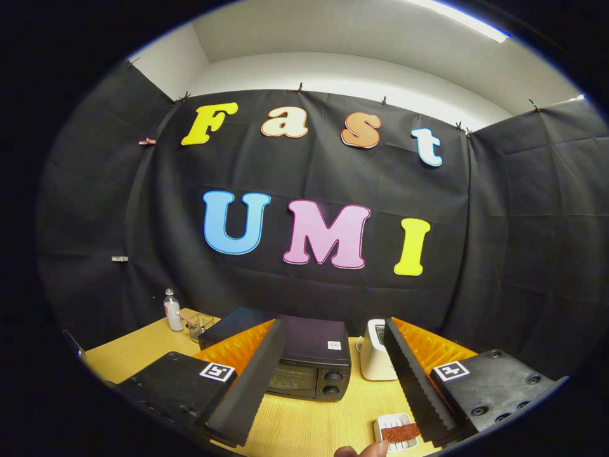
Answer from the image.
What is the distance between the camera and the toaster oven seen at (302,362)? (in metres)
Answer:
0.31 metres
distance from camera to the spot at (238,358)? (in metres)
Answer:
0.08 metres
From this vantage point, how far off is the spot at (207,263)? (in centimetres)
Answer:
87 centimetres
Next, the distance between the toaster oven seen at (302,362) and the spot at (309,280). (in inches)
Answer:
22 inches
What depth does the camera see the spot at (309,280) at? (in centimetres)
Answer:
86 centimetres
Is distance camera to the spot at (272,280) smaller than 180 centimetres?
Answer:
yes
